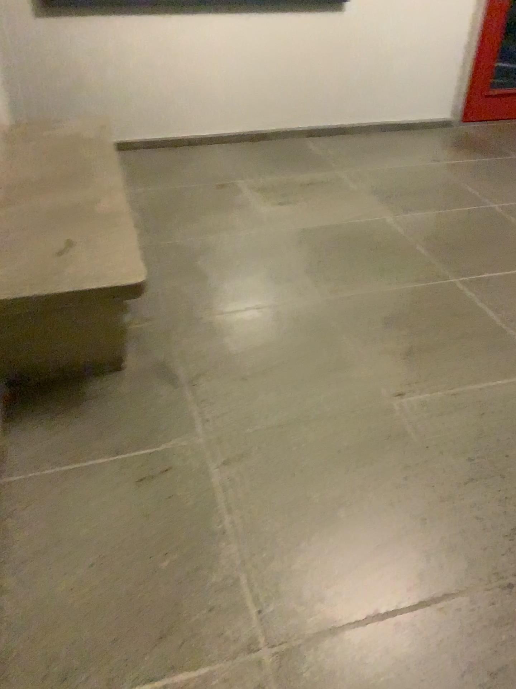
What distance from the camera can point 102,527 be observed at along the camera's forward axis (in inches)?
62.8

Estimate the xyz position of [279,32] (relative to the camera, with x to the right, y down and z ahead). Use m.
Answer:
(0.15, -2.04, 3.84)

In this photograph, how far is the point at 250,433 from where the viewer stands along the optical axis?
1892mm

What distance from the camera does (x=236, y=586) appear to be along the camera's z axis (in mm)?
1459

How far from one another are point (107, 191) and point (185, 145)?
191 centimetres

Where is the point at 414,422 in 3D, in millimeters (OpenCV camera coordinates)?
(533, 290, 1946)

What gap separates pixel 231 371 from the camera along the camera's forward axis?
2139 mm

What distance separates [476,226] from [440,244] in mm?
347

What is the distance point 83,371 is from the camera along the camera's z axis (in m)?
2.09

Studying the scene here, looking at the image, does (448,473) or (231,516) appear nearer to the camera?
(231,516)

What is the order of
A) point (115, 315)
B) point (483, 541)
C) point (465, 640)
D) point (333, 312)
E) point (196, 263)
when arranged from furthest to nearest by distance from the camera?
point (196, 263) → point (333, 312) → point (115, 315) → point (483, 541) → point (465, 640)

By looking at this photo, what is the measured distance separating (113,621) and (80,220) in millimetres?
1351

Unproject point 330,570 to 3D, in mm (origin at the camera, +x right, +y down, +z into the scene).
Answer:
(193, 611, 1501)

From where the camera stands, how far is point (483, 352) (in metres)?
2.27

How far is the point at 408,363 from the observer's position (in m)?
2.20

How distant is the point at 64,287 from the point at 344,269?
1.44 meters

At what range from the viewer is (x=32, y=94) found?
361cm

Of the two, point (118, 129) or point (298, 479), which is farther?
point (118, 129)

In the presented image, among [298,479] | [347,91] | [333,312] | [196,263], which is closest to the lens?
[298,479]

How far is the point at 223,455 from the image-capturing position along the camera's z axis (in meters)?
1.82

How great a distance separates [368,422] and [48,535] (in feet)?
3.45

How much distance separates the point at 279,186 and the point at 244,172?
0.98 feet

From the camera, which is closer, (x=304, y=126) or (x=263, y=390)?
(x=263, y=390)
